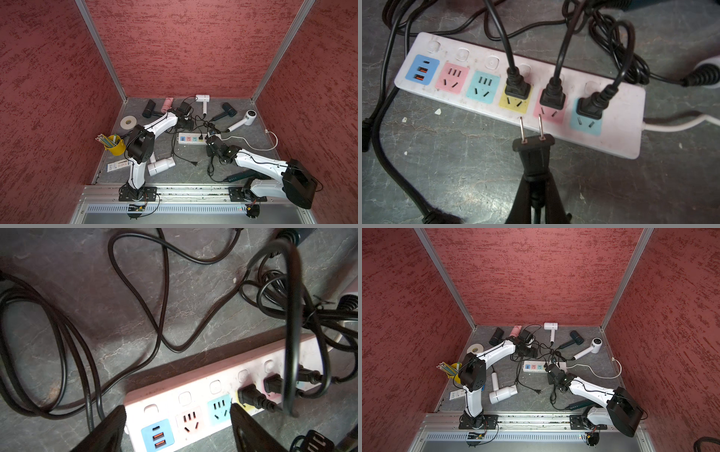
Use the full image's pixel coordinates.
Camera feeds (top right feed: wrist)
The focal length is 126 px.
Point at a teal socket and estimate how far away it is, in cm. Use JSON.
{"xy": [482, 86], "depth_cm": 15.2}
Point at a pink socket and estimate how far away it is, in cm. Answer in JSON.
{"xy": [452, 77], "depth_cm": 15.5}
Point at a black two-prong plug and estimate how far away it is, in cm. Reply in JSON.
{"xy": [533, 147], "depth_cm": 8.0}
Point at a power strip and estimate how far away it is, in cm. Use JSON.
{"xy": [619, 124], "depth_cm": 13.9}
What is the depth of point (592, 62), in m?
0.183
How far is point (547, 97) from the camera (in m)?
0.129
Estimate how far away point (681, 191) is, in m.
0.149
